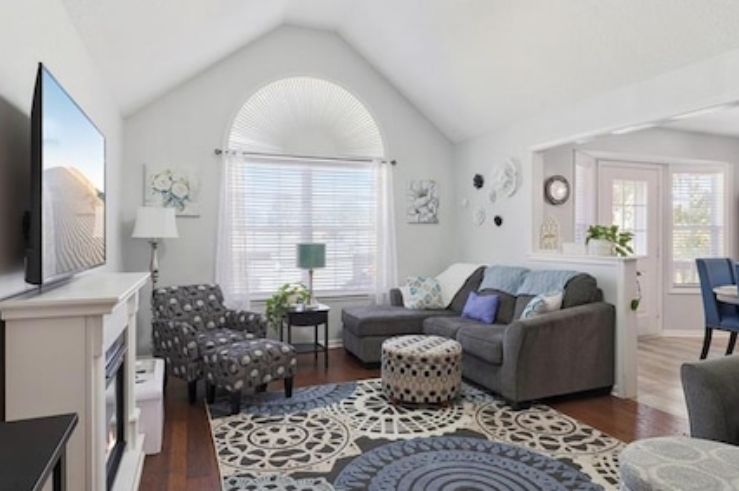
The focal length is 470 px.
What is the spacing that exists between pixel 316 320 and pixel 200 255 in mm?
1318

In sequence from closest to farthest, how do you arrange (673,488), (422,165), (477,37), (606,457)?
1. (673,488)
2. (606,457)
3. (477,37)
4. (422,165)

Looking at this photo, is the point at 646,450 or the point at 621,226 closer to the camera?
the point at 646,450

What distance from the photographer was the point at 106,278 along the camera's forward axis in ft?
7.48

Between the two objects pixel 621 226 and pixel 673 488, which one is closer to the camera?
pixel 673 488

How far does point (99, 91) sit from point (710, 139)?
6.61 meters

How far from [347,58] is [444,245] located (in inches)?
94.5

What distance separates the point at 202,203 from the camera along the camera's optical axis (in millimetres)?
4561

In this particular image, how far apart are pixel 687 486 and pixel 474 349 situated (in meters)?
2.17

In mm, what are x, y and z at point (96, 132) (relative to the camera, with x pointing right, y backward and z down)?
(-1401, -2386, -579)

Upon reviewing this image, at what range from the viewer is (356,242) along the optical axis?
524 centimetres

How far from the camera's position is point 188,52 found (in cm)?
369

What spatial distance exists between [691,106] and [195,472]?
3703 mm

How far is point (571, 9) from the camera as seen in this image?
10.4 feet

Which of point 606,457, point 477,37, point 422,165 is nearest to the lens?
point 606,457

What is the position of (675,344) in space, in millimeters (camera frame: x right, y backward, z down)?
(3481, -5376, 1121)

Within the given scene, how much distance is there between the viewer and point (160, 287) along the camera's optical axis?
4.43 metres

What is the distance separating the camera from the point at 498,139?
16.1 feet

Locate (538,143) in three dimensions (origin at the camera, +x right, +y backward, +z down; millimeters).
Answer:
(1581, -4385, -962)

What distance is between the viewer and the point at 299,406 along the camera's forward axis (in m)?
3.38

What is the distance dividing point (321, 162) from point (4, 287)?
12.1ft

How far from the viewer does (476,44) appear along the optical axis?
395 centimetres
